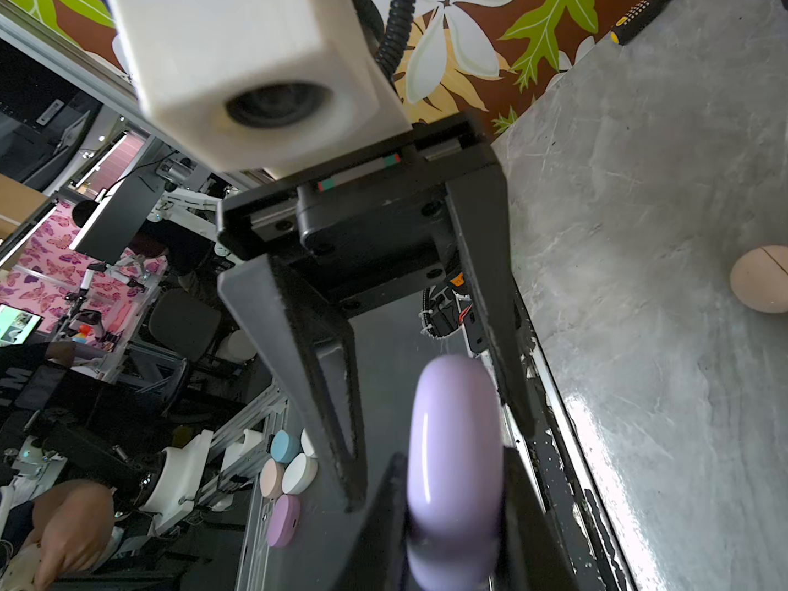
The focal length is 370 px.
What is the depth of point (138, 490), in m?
0.754
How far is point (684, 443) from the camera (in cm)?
28.3
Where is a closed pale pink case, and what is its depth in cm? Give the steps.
Pixel: (774, 279)
Edge pixels: (774, 245), (774, 313)
Size in pixels = 313 - 245 = 68 px
Real size ≈ 4.9 cm
Depth = focal length * real size / size in pixels = 370 * 4.9 / 68 = 26.7 cm
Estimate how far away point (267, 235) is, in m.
0.140
